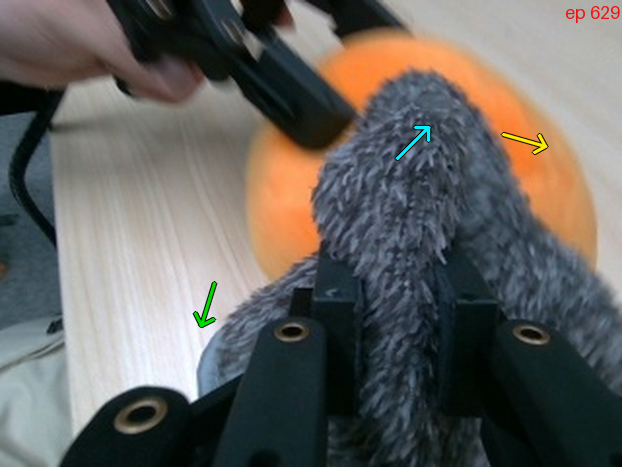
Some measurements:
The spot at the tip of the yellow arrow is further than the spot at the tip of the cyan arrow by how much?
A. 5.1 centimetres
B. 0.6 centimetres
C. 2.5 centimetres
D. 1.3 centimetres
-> C
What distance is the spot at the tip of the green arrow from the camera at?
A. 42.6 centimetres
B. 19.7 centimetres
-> B
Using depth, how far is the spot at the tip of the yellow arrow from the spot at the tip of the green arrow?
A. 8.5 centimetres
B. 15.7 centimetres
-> B
